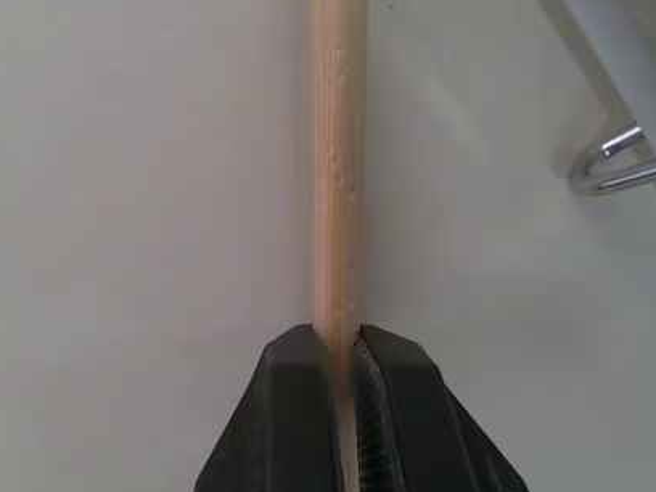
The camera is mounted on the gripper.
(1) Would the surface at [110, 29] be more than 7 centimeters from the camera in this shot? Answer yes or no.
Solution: yes
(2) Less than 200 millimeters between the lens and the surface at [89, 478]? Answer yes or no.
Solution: yes
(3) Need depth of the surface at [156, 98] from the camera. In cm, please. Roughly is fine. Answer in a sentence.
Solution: Seen from the camera, the surface at [156, 98] lies at a depth of 10 centimeters.
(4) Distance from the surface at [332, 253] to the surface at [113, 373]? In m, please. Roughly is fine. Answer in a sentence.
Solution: The vector from the surface at [113, 373] to the surface at [332, 253] has a length of 0.04 meters.
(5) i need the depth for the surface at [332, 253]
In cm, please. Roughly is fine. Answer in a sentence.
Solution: The surface at [332, 253] has a depth from the camera of 10 centimeters.
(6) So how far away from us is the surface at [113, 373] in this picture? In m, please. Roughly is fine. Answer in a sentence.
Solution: The estimated depth of the surface at [113, 373] from the camera is 0.10 meters.
